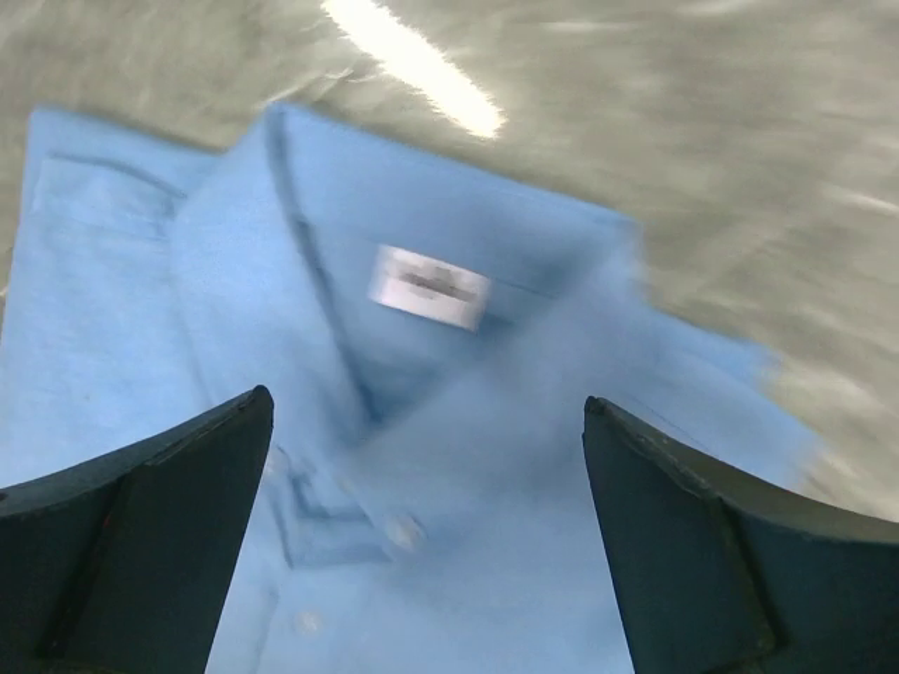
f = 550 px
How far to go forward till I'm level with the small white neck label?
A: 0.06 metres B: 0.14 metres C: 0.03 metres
A: 0.06 metres
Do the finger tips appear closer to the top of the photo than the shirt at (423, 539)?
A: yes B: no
A: yes
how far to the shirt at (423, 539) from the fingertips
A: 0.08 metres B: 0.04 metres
A: 0.08 metres
